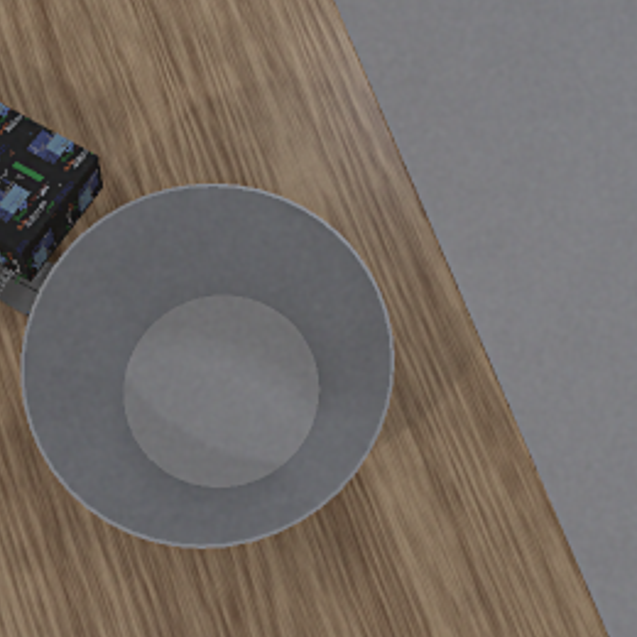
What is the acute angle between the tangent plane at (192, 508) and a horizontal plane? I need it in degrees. 61°.
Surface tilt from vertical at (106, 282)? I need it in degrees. 26°.
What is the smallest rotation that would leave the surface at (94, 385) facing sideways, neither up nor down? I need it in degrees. 30°.
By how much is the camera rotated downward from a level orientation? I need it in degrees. 75°.
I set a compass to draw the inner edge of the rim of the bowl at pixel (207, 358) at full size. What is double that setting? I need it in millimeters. 224 mm.
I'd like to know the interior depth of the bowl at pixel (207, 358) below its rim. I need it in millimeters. 94 mm.
